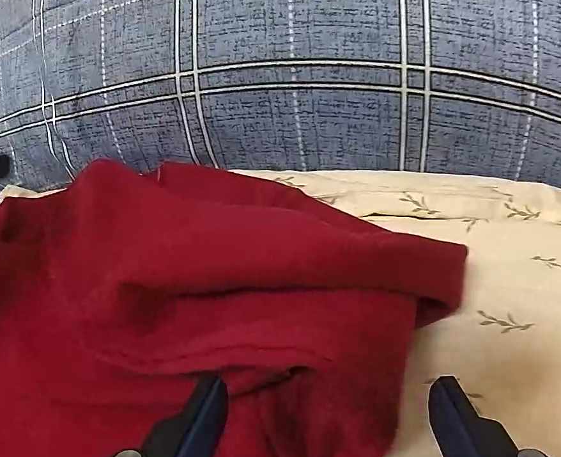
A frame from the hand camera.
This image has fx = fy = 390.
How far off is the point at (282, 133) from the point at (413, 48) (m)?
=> 0.105 metres
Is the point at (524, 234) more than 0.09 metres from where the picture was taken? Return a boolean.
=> true
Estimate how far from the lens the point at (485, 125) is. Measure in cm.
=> 22.2 centimetres
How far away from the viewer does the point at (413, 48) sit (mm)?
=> 214 millimetres
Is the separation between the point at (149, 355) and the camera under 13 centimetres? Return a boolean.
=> false
